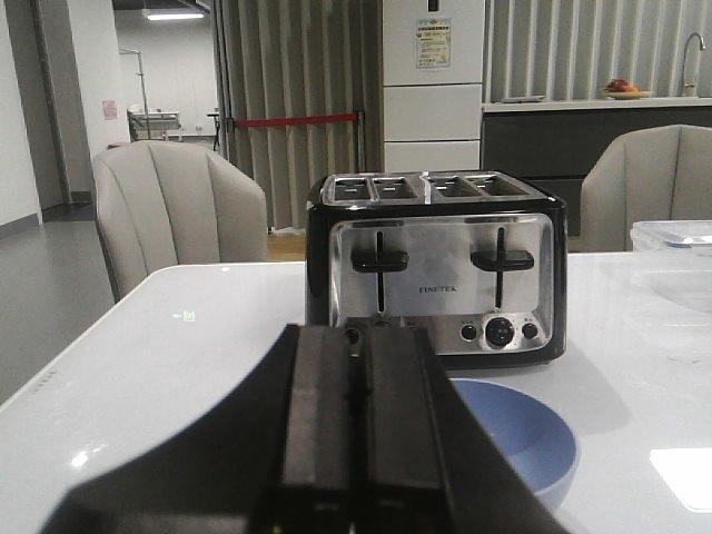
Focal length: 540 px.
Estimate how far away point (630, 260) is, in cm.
89.3
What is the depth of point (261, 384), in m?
0.092
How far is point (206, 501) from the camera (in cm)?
6.3
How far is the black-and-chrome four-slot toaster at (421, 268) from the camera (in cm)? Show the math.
Real size: about 25.0 cm
Edges: (306, 268), (565, 268)
Size in pixels = 565 - 306 = 259 px
Depth = focal length * real size / size in pixels = 540 * 25.0 / 259 = 52.1 cm
